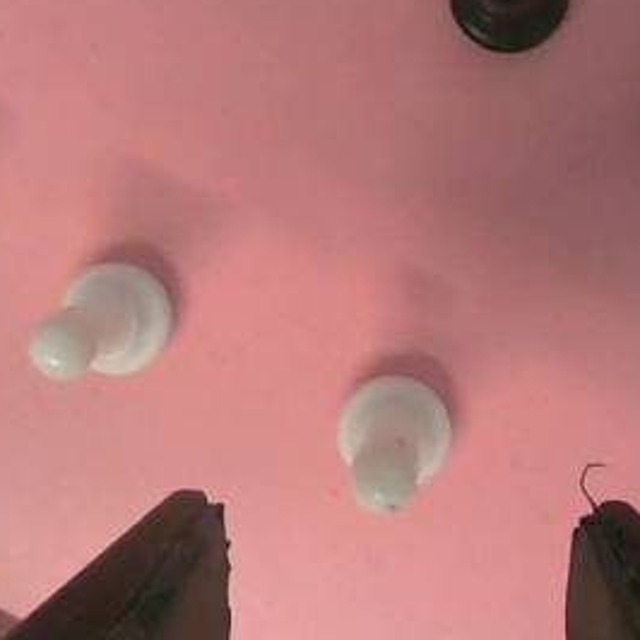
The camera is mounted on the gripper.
(1) How far from the camera would you say the cream-white pawn near column 398, row 431 is?
Solution: 126 mm.
(2) Estimate the camera's range to the white pawn near column 114, row 323.
Solution: 126 mm.
(3) To grasp the cream-white pawn near column 398, row 431, what opening width is needed?
Solution: 15 mm.
(4) For the log: distance between the cream-white pawn near column 398, row 431 and the white pawn near column 114, row 323?
Solution: 41 mm.
